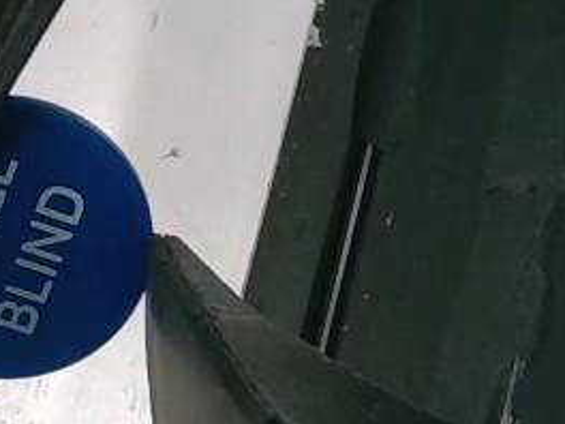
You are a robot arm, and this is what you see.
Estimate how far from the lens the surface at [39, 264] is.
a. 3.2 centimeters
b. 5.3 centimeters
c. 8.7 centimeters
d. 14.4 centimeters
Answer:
d. 14.4 centimeters
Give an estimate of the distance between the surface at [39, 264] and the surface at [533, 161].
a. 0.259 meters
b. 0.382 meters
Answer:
a. 0.259 meters
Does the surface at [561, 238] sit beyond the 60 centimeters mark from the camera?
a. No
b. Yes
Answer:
a. No
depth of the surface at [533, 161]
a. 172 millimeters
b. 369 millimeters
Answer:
b. 369 millimeters
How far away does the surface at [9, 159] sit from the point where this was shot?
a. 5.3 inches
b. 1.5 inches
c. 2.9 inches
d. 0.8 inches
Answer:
a. 5.3 inches
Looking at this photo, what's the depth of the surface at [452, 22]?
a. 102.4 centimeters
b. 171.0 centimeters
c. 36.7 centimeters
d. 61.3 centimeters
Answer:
c. 36.7 centimeters
